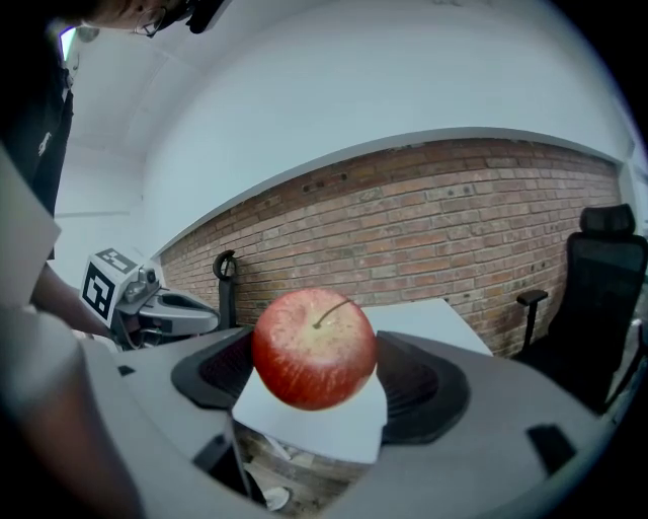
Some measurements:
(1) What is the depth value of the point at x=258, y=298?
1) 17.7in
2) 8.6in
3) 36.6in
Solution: 3
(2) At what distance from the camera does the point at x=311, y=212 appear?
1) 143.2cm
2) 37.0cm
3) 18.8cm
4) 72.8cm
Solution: 4
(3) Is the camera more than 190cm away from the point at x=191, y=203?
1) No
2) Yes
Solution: 1
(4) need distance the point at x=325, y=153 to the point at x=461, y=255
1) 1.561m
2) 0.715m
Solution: 2
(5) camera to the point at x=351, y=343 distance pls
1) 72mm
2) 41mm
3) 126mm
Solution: 1
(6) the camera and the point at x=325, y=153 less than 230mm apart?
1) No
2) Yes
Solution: 1
